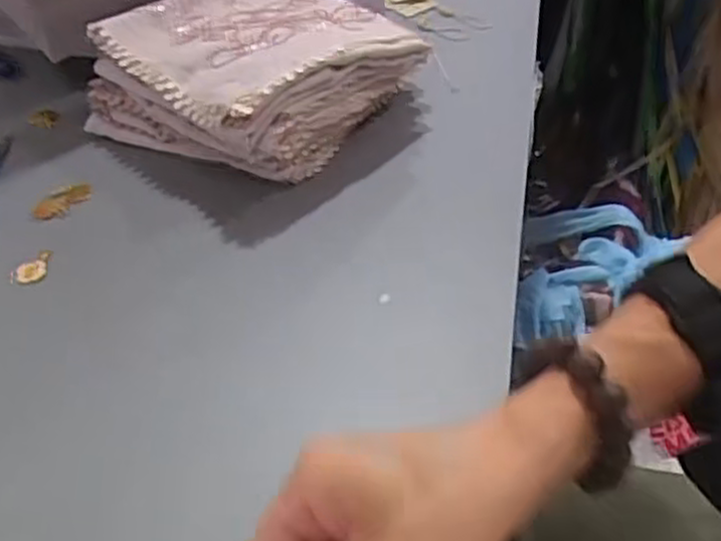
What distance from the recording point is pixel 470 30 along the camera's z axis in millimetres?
724

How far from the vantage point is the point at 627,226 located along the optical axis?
1.13m

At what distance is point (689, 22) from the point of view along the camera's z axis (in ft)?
3.65

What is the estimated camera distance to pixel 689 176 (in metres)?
1.29

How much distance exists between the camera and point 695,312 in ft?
1.06

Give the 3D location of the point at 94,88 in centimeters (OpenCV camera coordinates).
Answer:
(-20.6, -14.0, 60.3)

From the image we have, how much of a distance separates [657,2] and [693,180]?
0.32 meters

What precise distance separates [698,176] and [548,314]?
1.543 feet

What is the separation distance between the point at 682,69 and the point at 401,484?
1.04 m

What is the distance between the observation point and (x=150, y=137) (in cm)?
59.3

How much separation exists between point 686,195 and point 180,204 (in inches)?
40.14

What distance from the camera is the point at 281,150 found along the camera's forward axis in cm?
52.0

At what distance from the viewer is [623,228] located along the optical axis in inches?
44.20

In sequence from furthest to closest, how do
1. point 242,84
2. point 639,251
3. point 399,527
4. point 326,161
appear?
1. point 639,251
2. point 326,161
3. point 242,84
4. point 399,527

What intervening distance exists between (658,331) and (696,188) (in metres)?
1.09

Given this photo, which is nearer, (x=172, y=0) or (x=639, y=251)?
(x=172, y=0)

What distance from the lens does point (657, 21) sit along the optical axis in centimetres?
113.2

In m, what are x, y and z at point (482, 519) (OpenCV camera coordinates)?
(0.046, 0.094, 0.298)

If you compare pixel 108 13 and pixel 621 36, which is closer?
pixel 108 13

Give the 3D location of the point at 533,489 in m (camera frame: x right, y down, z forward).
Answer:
(0.066, 0.083, 0.301)

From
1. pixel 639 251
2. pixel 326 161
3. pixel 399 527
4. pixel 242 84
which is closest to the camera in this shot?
pixel 399 527

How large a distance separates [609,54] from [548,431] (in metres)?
1.00

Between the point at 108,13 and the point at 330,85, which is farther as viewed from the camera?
the point at 108,13
